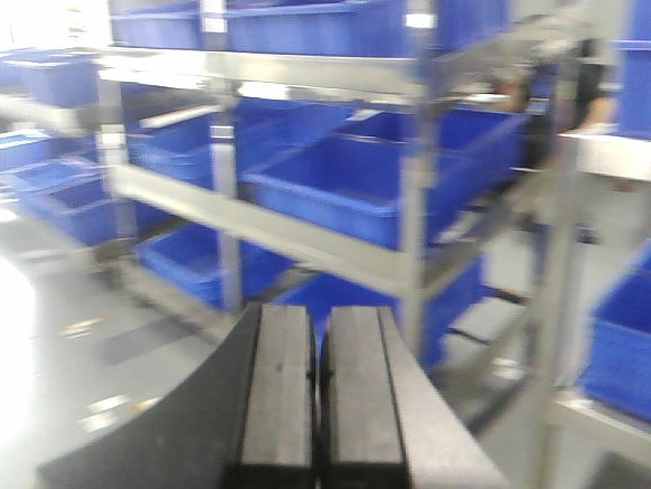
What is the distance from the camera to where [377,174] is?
165.1 centimetres

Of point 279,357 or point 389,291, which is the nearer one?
point 279,357

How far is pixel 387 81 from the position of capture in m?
1.145

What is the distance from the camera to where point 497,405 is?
1.754 metres

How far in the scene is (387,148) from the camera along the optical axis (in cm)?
160.7

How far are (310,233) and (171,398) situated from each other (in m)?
1.392

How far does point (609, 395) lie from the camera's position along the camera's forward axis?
1.121 meters

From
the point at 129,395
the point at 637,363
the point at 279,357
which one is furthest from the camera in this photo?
the point at 129,395

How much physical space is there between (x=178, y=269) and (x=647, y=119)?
1.552 m

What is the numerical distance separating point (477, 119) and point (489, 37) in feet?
1.025

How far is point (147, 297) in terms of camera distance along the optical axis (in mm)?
2265

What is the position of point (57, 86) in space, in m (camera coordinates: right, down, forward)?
(-1.058, -0.623, 2.137)

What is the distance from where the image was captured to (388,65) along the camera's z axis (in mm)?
1132

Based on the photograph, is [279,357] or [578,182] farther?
[578,182]

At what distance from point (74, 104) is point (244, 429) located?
2.413 m

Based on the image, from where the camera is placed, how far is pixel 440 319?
154.5cm

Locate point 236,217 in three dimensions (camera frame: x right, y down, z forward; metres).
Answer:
(-0.273, -0.082, 1.690)

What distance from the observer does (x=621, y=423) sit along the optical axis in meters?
1.063

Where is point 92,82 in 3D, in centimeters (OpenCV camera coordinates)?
(-94.9, -66.1, 220.5)

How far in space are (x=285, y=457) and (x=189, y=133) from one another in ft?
6.993

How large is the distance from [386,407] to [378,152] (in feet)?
5.202

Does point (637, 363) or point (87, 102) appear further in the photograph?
point (87, 102)

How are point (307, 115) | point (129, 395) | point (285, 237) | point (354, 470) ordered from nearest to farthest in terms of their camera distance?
point (354, 470)
point (285, 237)
point (129, 395)
point (307, 115)
